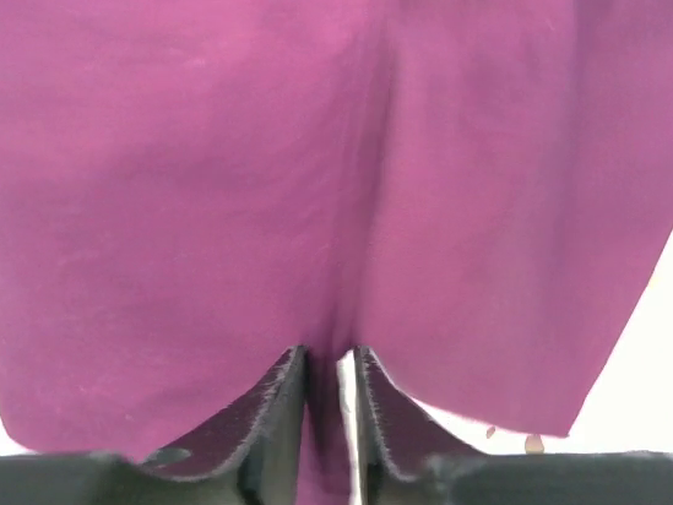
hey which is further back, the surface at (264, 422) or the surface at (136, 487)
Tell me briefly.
The surface at (264, 422), by depth.
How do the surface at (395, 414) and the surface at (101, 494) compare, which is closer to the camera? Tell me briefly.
That would be the surface at (101, 494).
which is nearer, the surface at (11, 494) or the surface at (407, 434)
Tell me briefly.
The surface at (11, 494) is closest.
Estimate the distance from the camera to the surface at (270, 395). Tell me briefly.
10.1 centimetres.
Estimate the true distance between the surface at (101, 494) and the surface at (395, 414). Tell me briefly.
Around 6.4 centimetres.
